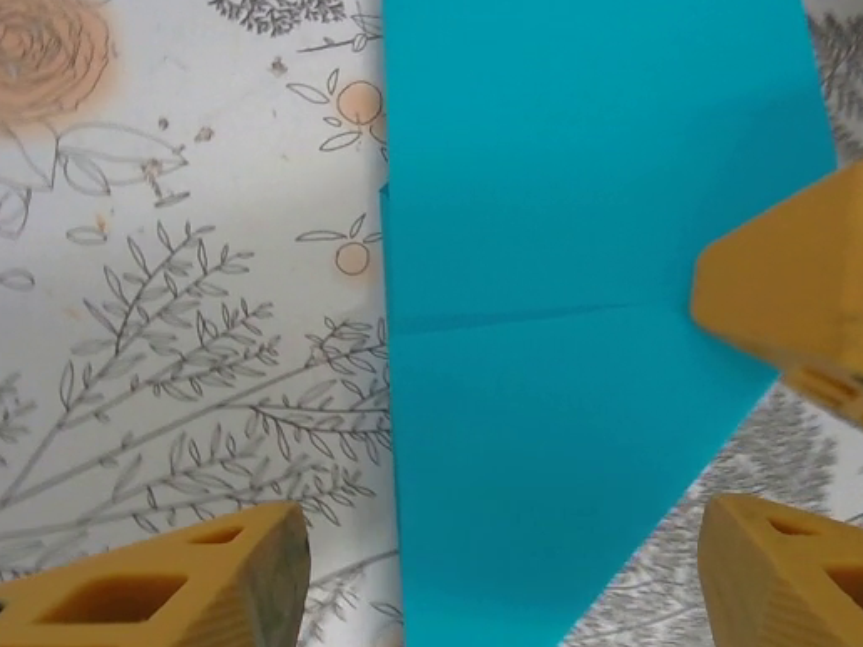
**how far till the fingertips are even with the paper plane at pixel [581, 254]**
The paper plane at pixel [581, 254] lies ahead of the gripper tips, along the gripper axis, by 6 cm.

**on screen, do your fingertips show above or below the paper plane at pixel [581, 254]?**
The fingertips appear below the paper plane at pixel [581, 254] in the photo.

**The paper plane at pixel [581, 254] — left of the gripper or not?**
No

